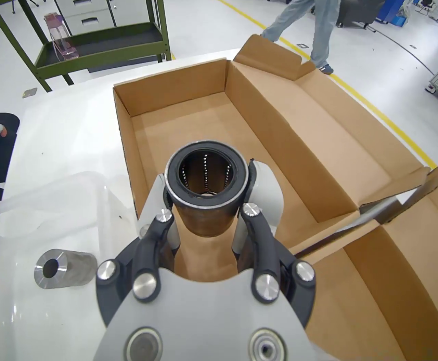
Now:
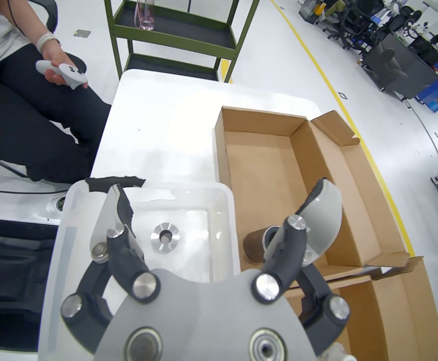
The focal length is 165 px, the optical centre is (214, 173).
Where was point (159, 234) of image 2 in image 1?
[43, 266]
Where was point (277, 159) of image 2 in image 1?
[213, 120]
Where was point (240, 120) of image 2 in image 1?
[148, 93]
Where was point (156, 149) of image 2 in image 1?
[61, 165]
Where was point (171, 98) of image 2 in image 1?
[76, 106]
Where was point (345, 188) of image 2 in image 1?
[304, 117]
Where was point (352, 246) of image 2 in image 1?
[333, 185]
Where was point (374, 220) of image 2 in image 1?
[368, 144]
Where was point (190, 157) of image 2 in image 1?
[102, 158]
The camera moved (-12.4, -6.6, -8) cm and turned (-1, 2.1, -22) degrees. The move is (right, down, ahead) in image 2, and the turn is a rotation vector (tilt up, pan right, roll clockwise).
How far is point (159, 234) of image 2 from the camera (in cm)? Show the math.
In image 1: (43, 266)
Lens distortion: too large to triangulate
Estimated depth: about 22.6 cm
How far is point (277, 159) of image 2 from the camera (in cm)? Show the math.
In image 1: (213, 120)
Lens distortion: small
With the camera's turn undone = (213, 120) rotated by (1, -2.1, 22) degrees = (228, 119)
Shift in x = 228 - 277 = -49 px
Pixels from centre = 228 - 214 = 14 px
Depth = (focal length * move right - pixels from centre * move ahead) / shift = (165 * (-12.4) - 14 * (-8)) / (-49) = (-2046 - (-112)) / (-49) = -1934 / (-49) = 39.5 cm
